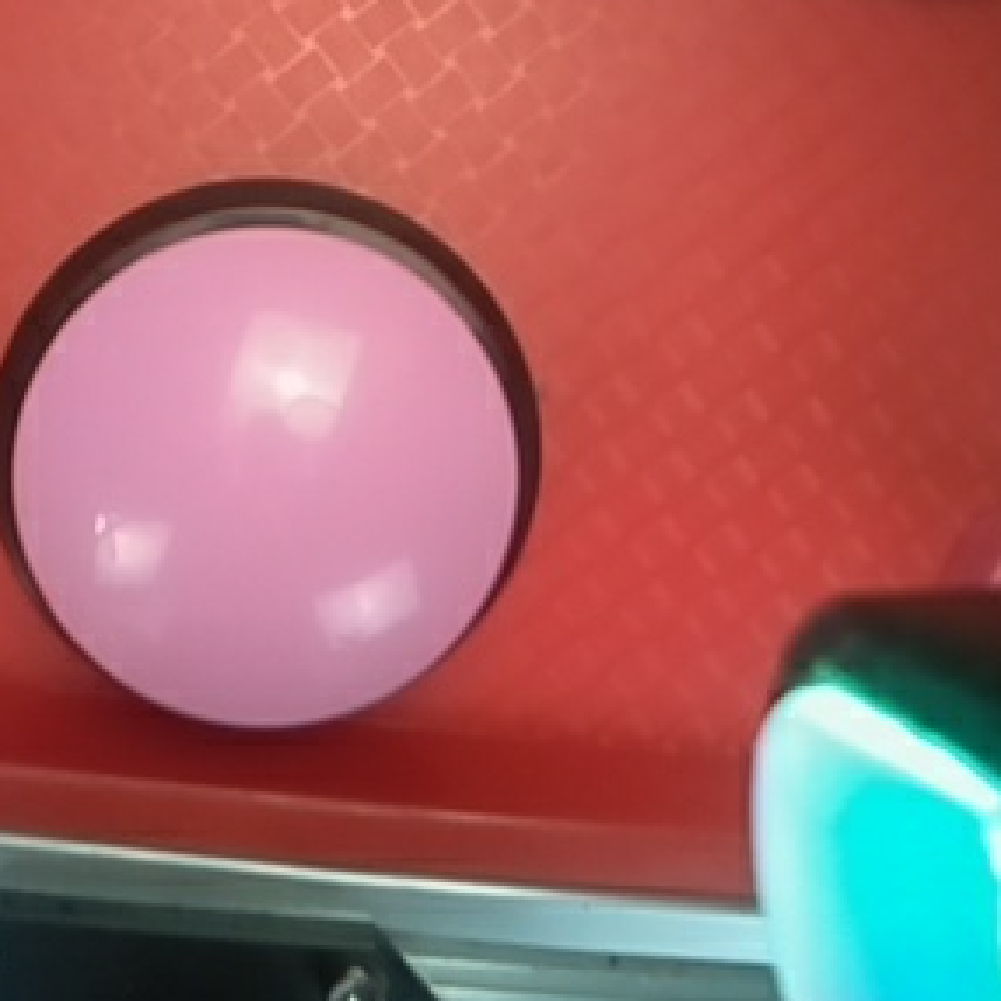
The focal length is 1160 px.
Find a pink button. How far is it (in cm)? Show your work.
Position in the image: (267, 467)
Opposite edges: (8, 531), (524, 388)
Size in pixels = sqrt((524 - 8)^2 + (531 - 388)^2) = 535 px
True size: about 7.5 cm
Distance from the camera = focal length * true size / size in pixels = 1160 * 7.5 / 535 = 16.3 cm
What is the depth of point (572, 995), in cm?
18.9
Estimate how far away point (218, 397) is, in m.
0.16
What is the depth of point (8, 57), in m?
0.19
